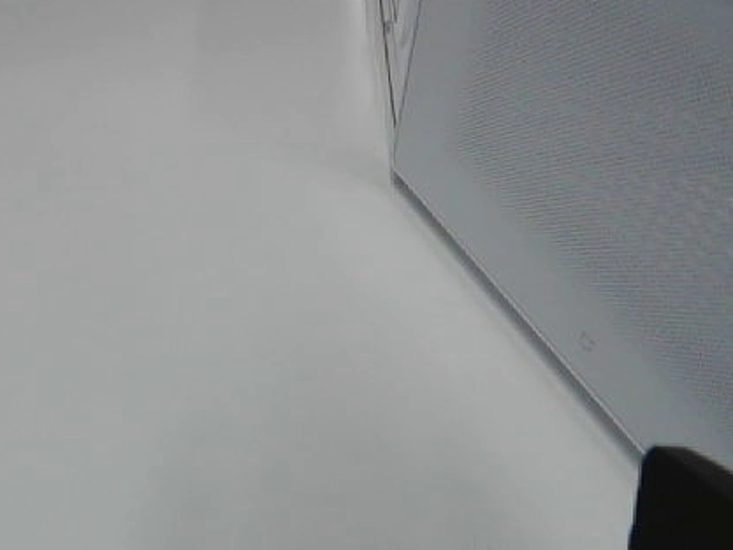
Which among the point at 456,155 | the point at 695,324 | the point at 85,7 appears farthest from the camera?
the point at 85,7

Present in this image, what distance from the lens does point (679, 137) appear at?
1.148 feet

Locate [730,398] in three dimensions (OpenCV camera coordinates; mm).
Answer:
(146, 50, 367)

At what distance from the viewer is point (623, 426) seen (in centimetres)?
43.1

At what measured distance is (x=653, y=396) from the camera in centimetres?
40.9

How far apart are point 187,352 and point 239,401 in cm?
4.1

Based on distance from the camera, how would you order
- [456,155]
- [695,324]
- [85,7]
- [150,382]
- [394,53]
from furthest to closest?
[85,7] > [394,53] > [456,155] > [150,382] > [695,324]

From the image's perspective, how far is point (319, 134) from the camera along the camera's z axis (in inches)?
22.51

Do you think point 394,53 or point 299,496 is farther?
point 394,53

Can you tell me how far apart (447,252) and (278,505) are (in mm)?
190

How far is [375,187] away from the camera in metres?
0.540

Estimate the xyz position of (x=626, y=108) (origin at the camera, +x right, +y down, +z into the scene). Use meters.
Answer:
(0.105, -0.068, 0.369)

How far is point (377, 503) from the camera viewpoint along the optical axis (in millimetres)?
390

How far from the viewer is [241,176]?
0.536 metres

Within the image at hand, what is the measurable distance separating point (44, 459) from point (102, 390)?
0.044 meters

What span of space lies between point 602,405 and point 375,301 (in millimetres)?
126

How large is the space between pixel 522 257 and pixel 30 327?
0.258m

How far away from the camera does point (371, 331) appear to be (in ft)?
1.506

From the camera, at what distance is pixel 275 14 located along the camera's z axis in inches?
26.31

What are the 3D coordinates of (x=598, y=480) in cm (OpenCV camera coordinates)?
(10.6, 9.5, 41.1)

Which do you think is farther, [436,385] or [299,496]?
[436,385]

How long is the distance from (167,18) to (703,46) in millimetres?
437

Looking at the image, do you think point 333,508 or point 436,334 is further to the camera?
point 436,334
